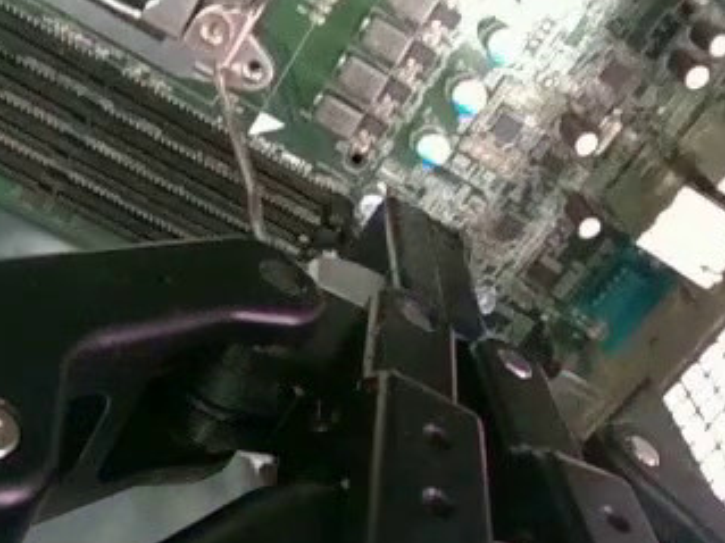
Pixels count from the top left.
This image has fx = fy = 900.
Question: Tell me which of the point at (98, 364) and the point at (705, 344) is more distant from the lens.
Answer: point at (705, 344)

Question: Tell me which of the point at (167, 346) and the point at (457, 107) is more distant from the lens.
Answer: point at (457, 107)

Question: Tell me which of the point at (96, 339) and the point at (12, 51) is more distant from the lens.
Answer: point at (12, 51)

Question: what depth is the point at (96, 291) at
(Unit: cm)
Answer: 9.2

Question: How far from the point at (705, 344) is the point at (98, 364) in cm?
Answer: 16.5

